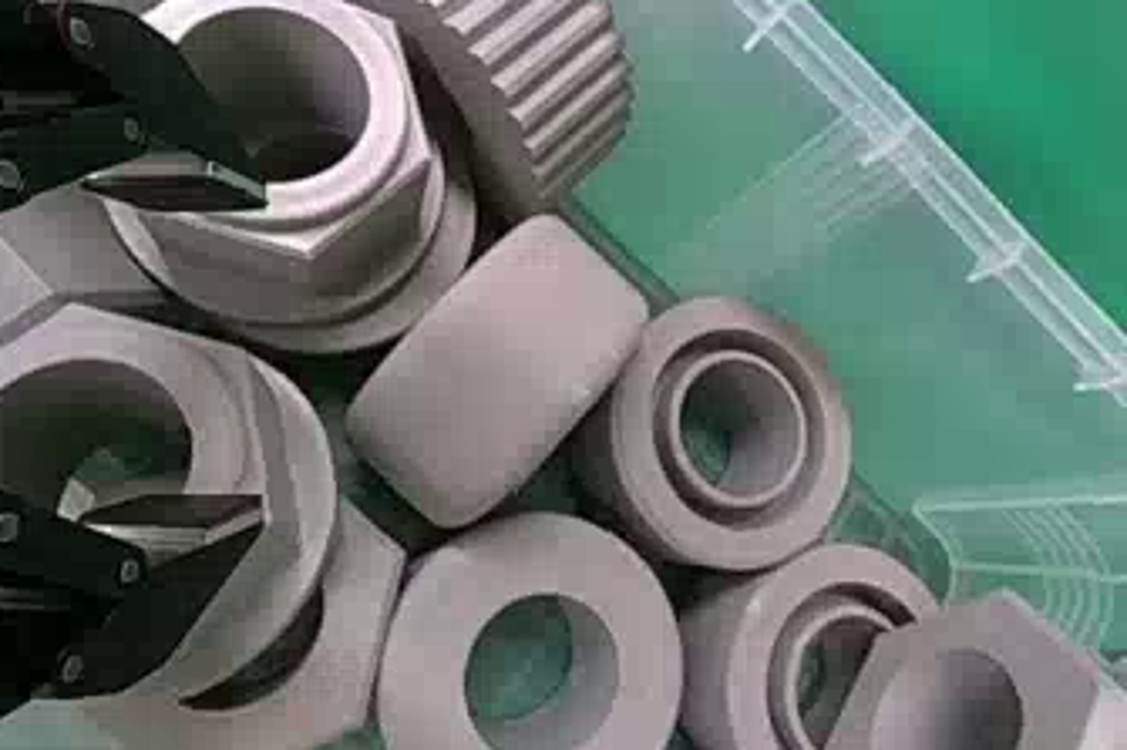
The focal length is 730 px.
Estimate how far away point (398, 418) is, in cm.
20.1
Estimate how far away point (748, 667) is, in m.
0.24
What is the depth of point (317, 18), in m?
0.20
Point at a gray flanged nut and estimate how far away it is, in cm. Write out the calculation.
Position in the image: (724, 354)
Opposite edges: (656, 550), (800, 330)
Apparent span = √((800 − 656)² + (550 − 330)²) = 263 px
True span ≈ 10.1 cm
Depth = focal length × true span / apparent span = 730 × 10.1 / 263 = 28.0 cm
